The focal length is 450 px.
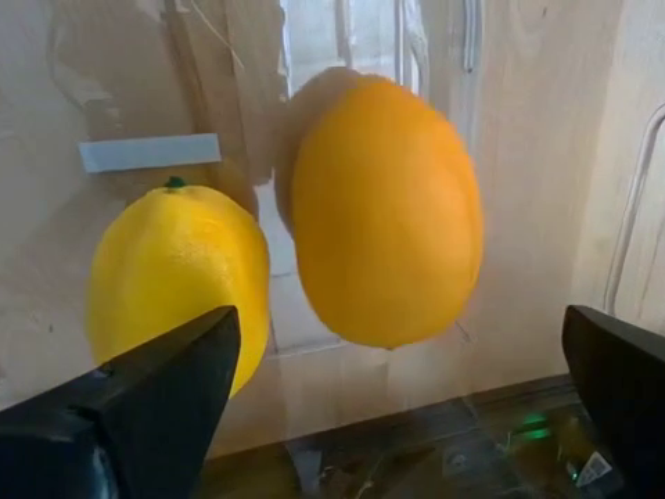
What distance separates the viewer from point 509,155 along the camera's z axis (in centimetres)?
17.5

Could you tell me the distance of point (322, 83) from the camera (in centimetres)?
14.9

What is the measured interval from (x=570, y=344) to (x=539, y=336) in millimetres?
121

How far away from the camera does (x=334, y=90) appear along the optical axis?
151 millimetres

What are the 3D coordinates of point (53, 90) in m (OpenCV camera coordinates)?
(-0.080, -0.046, 0.136)

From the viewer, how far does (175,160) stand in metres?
0.150

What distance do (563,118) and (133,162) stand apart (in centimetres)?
15.9

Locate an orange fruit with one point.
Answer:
(385, 208)

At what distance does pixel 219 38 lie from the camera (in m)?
0.138

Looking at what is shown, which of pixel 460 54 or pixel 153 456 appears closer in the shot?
pixel 153 456

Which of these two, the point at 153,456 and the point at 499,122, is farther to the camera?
the point at 499,122

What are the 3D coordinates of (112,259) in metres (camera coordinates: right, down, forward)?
(-0.052, 0.002, 0.111)

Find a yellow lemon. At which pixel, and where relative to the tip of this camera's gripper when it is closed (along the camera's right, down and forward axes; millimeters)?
[178, 283], offset (-54, -11, -1)

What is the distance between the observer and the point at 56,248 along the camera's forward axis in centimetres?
15.4

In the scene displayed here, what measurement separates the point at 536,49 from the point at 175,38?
123 millimetres

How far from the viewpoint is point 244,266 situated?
0.116m

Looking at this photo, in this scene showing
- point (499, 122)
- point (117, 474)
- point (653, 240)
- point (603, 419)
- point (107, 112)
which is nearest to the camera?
point (117, 474)

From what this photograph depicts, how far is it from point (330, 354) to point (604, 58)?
16.2cm

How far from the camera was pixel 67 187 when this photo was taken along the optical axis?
14.7cm
